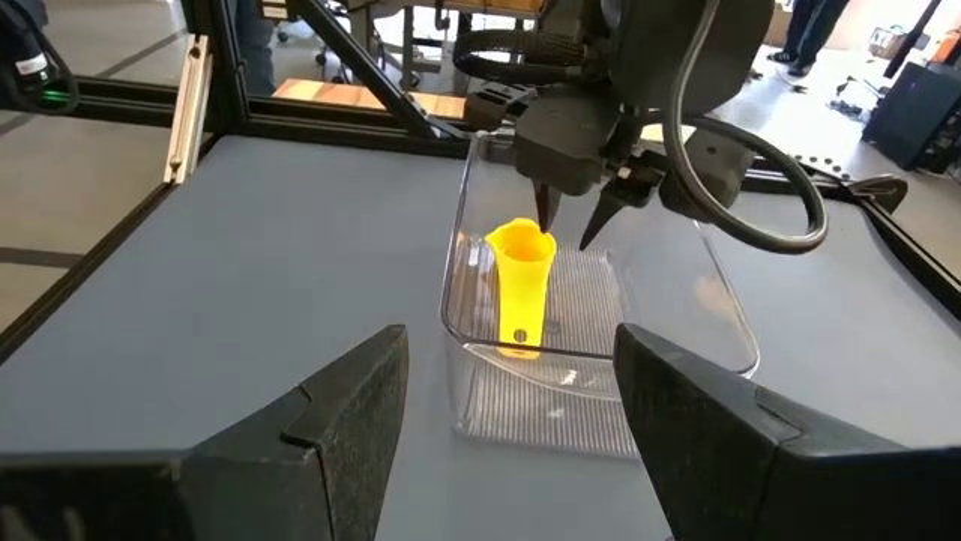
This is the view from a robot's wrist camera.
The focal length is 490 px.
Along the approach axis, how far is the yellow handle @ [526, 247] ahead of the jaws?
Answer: 26.6 centimetres along the approach axis.
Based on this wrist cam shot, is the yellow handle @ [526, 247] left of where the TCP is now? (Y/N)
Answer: N
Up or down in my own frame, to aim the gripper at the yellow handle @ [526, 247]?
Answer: It's down in the gripper's frame.
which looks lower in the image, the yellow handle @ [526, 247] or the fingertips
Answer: The fingertips are lower in the image.
